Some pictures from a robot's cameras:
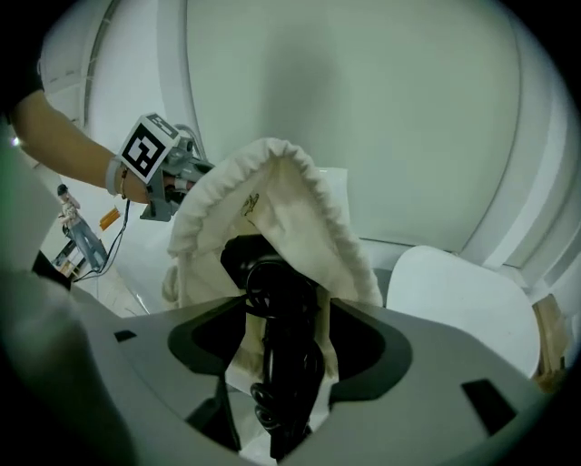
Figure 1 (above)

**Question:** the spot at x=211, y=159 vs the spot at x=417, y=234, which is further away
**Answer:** the spot at x=211, y=159

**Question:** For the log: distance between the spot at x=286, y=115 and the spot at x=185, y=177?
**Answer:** approximately 476 mm

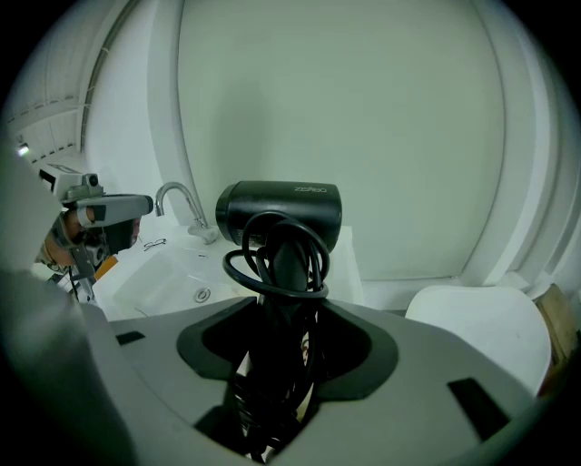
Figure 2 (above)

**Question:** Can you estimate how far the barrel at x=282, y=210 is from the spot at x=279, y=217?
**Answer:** approximately 8 mm

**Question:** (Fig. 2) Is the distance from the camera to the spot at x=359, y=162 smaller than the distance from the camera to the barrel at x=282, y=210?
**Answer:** no

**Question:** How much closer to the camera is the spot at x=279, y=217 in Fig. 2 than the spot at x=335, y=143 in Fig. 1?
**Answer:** 337 mm

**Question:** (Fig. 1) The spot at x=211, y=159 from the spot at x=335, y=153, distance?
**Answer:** approximately 664 mm

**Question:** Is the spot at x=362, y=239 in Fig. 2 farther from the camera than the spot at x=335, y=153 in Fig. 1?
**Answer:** yes

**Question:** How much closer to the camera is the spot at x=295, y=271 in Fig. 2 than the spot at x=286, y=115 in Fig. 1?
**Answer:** 326 mm

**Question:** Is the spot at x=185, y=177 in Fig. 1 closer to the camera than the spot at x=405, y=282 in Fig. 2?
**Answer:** yes

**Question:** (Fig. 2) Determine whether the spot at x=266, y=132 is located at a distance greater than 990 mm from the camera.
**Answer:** no

